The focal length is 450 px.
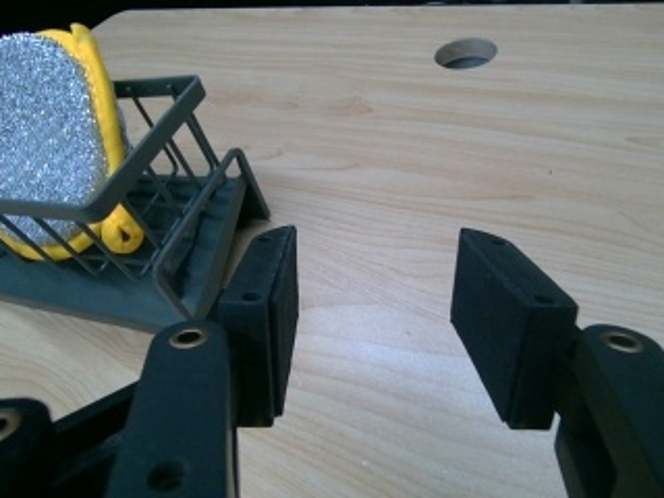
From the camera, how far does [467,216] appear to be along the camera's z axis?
0.836 ft

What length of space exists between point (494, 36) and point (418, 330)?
280mm

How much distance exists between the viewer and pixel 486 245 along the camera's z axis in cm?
9.6

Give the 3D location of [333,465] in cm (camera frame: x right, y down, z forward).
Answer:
(0.1, 9.1, 18.8)

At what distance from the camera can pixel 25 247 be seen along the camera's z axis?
0.238m

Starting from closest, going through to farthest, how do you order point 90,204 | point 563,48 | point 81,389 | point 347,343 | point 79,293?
1. point 90,204
2. point 347,343
3. point 81,389
4. point 79,293
5. point 563,48

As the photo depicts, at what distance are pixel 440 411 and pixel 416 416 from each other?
11mm

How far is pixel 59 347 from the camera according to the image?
0.266m

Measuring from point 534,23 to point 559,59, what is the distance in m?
0.060

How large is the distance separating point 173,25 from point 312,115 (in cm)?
32.9

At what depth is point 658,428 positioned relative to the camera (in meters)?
0.053

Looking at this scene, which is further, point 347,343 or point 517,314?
point 347,343

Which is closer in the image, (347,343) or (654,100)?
(347,343)

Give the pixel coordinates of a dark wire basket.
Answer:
(173, 254)

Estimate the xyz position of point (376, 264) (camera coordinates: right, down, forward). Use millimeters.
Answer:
(25, 9, 248)

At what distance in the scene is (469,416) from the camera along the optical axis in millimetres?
187

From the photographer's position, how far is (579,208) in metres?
0.239

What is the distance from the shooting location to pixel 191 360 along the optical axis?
0.219ft
